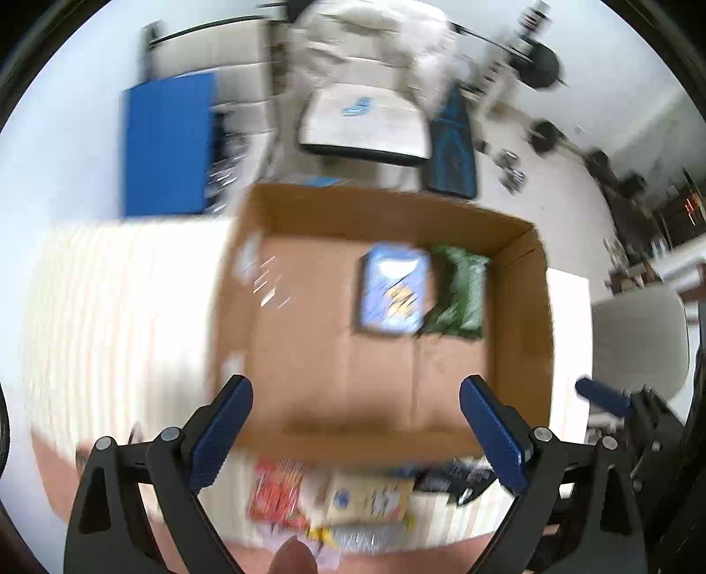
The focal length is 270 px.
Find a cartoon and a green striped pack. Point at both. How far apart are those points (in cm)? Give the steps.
Cartoon: at (393, 289), depth ≈ 30.4 cm
Green striped pack: at (461, 294), depth ≈ 29.4 cm
Difference in the image plane ≈ 7.9 cm
Depth difference = 30.4 − 29.4 = 1.0 cm
Distance = √(difference in the image plane² + depth difference²) = √(7.9² + 1.0²) = 8.0 cm
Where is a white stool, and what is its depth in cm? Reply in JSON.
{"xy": [366, 128], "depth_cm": 74.9}
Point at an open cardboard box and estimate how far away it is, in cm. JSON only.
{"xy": [309, 353], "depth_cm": 30.3}
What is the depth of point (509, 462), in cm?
6.6
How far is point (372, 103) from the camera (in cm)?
77.5
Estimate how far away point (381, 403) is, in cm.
30.3
